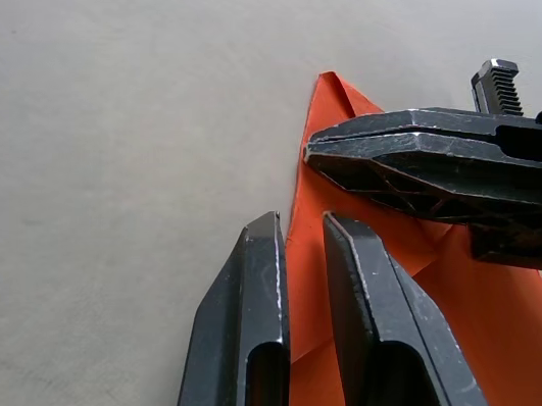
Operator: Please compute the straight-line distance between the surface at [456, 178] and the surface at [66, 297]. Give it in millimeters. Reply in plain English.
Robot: As the crow flies, the surface at [456, 178] to the surface at [66, 297] is 102 mm.
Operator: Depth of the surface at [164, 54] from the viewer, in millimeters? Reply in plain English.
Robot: From the lens, the surface at [164, 54] is about 119 mm away.
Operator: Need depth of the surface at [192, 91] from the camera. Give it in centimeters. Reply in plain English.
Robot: The surface at [192, 91] appears at a camera distance of 11.9 cm.
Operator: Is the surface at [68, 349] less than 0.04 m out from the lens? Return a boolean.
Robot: False
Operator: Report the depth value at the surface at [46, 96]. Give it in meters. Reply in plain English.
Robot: The surface at [46, 96] is at a depth of 0.097 m.
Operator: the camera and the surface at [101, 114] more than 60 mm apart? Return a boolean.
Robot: True
